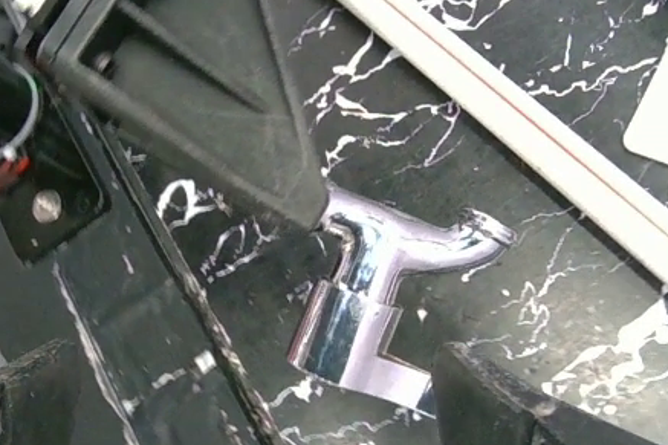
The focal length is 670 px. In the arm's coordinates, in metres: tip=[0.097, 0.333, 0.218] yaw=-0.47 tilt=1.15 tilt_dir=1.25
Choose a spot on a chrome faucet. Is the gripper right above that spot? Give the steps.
Chrome faucet: pixel (398, 246)
Going straight down, the gripper lands at: (315, 376)
Gap right in the image ~ 0.027 m
Gap up in the image ~ 0.037 m
Image right, in the arm's axes = (cos(yaw), sin(yaw)) = (cos(-0.47), sin(-0.47)) = (0.892, -0.453)
Image up, in the arm's axes = (-sin(yaw), cos(yaw)) = (0.453, 0.892)
Move = gap right * image right + gap up * image up = 0.027 * (0.892, -0.453) + 0.037 * (0.453, 0.892) = (0.041, 0.021) m
Target = tip + move = (0.097, 0.333) + (0.041, 0.021) = (0.138, 0.354) m
Distance to move = sqrt(0.041**2 + 0.021**2) = 0.046 m
Lined up (within 0.02 m)? 0.046 >= 0.02, so no
